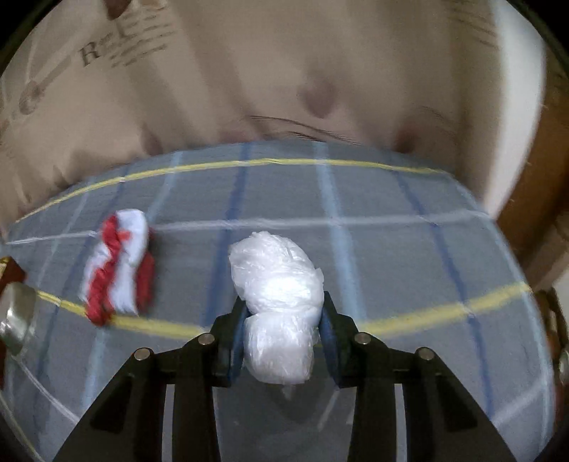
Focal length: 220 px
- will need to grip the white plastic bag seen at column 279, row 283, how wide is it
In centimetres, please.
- Around 3.3 centimetres, I'd say.
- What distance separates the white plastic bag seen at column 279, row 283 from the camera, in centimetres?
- Maybe 9.6 centimetres.
